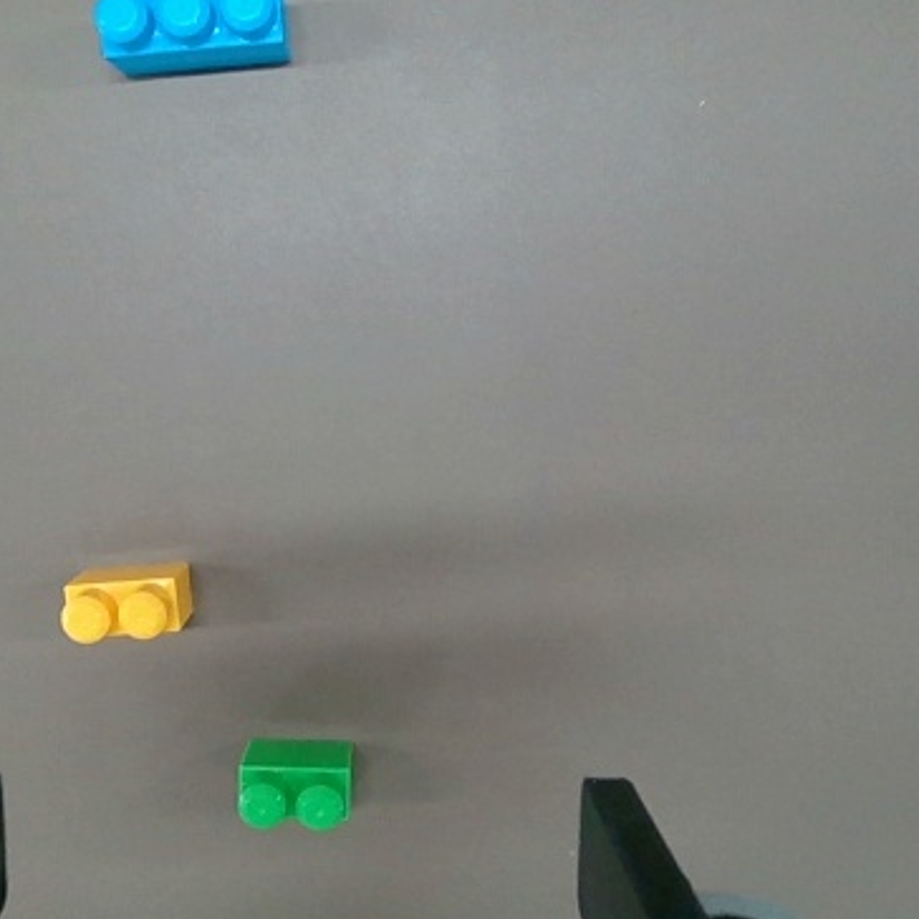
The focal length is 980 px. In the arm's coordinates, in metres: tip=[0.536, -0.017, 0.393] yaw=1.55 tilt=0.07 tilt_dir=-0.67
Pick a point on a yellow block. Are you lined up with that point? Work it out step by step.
Yellow block: pixel (112, 602)
Going straight down, the gripper lands at: (372, 436)
Gap right in the image ≈ -0.141 m
Gap up in the image ≈ -0.082 m
Image right, in the arm's axes = (cos(yaw), sin(yaw)) = (cos(1.55), sin(1.55)) = (0.021, 1.000)
Image up, in the arm's axes = (-sin(yaw), cos(yaw)) = (-1.000, 0.021)
Move = gap right × image right + gap up × image up = -0.141 × (0.021, 1.000) + (-0.082) × (-1.000, 0.021) = (0.079, -0.143) m
New position = tip + move = (0.536, -0.017) + (0.079, -0.143) = (0.615, -0.160) m
Distance to move = √(0.079² + (-0.143)²) = 0.163 m
Lined up (within 0.02 m)? 0.163 ≥ 0.02, so no
